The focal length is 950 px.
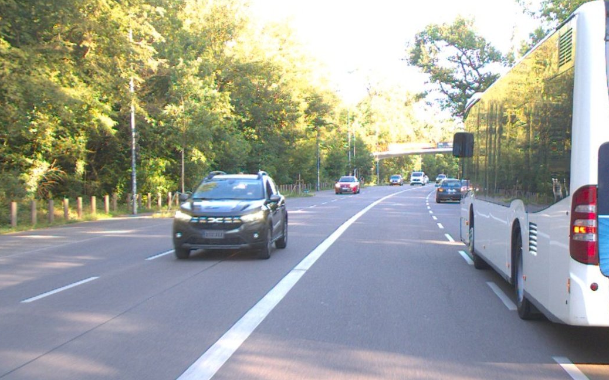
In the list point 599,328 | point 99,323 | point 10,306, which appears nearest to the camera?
point 599,328

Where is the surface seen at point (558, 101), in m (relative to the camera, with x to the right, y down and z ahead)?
(2.29, -0.76, 8.38)

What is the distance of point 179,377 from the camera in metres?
7.64

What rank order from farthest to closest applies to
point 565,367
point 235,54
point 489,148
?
point 235,54, point 489,148, point 565,367

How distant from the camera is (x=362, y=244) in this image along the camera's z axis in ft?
74.3

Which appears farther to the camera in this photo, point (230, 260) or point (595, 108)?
point (230, 260)

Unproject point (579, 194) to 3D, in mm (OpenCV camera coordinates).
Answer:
(2157, 39, 7270)

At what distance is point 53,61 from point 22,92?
2.32m

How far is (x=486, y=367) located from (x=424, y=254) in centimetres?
1191

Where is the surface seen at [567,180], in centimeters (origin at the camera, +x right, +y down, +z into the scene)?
(218, -7, 772)

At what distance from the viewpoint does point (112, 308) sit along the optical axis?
38.4 feet

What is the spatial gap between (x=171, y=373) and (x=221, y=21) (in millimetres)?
62227

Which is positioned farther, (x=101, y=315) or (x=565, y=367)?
(x=101, y=315)

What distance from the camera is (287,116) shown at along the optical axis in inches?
2816

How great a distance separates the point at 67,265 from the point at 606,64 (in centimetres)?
1353

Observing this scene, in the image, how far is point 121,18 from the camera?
36.7 meters

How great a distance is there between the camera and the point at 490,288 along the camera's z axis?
44.8 feet

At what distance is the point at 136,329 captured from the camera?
1005 cm

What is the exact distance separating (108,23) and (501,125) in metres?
24.1

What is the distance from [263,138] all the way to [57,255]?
163ft

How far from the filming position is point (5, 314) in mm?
11538

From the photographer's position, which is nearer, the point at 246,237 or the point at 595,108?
the point at 595,108

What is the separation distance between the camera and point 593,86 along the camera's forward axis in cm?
685
